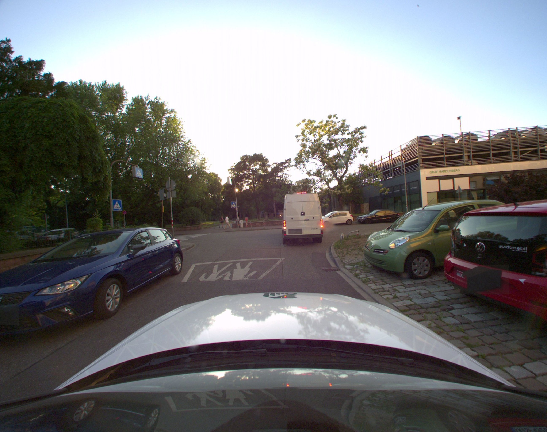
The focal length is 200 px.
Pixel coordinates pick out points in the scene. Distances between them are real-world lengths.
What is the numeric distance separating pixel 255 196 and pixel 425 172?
27.7 m

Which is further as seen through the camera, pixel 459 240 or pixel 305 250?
pixel 305 250

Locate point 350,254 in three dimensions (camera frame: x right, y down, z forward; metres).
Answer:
(2.52, 1.36, 7.00)

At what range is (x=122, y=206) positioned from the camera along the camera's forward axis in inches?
586

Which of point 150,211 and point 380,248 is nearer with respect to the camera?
point 380,248

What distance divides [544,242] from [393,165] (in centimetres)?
3905

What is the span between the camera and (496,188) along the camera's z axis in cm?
968

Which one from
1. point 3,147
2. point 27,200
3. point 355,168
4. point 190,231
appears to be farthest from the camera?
point 190,231

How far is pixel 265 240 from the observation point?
1252 centimetres

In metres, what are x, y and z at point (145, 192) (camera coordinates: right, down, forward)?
(-17.48, -2.85, 27.11)

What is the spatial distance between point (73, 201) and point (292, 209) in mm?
35963

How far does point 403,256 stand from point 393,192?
98.6ft

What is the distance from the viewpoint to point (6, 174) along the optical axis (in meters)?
5.72

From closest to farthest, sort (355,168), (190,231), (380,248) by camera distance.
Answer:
1. (380,248)
2. (355,168)
3. (190,231)

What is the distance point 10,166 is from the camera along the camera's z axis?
18.9 feet

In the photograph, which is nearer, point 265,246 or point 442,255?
point 442,255

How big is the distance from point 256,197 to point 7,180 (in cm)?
3543

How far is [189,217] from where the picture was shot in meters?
27.9

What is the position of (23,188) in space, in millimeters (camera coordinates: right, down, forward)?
(-8472, -852, 6832)

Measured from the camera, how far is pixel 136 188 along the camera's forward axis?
27964 millimetres

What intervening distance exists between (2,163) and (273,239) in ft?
34.2

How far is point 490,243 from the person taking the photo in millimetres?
2590

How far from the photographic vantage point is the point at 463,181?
24451 millimetres
